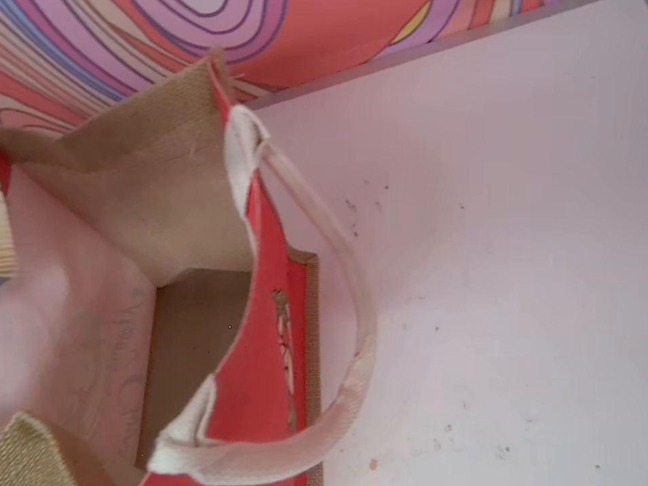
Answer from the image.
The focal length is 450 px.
Could you check which is nearer to the camera, the spot at (91,94) or the spot at (28,447)?
The closer one is the spot at (28,447).

Would you say the spot at (472,207) or the spot at (115,202) is farther from the camera?
Looks like the spot at (472,207).

Depth-wise, which is further back, the spot at (493,164) or the spot at (611,325)?
The spot at (493,164) sits farther back.

How far away from the viewer does the spot at (74,303) sit (cm)?
Roughly 32.6cm.

Estimate how far the spot at (28,447) lies from the spot at (493,164) in the physical scene. [cm]
Looks like 42.6cm.

What's the 3D distance the spot at (74,303) to the spot at (115,202) (cm)?
Close to 8.0cm.

